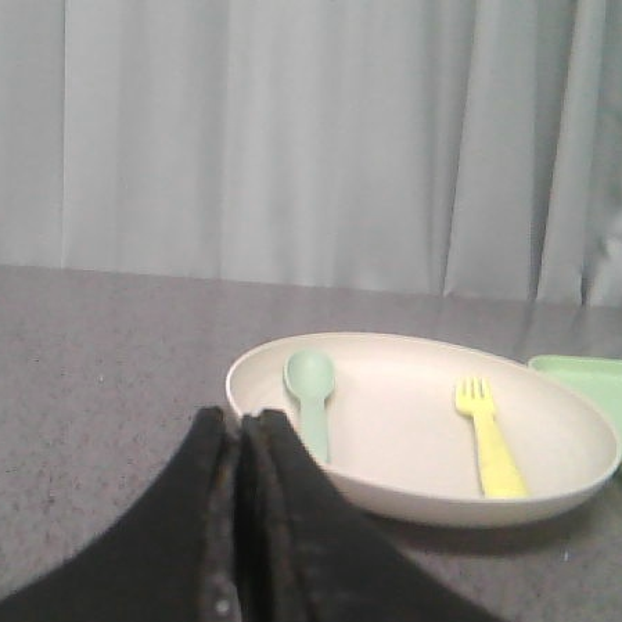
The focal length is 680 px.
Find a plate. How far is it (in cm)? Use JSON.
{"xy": [402, 446], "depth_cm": 41.0}
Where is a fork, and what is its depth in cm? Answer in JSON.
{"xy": [500, 477], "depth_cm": 36.1}
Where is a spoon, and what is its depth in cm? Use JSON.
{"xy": [309, 373], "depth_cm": 46.6}
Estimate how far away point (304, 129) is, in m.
0.750
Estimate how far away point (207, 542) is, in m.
0.075
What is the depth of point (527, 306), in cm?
76.7
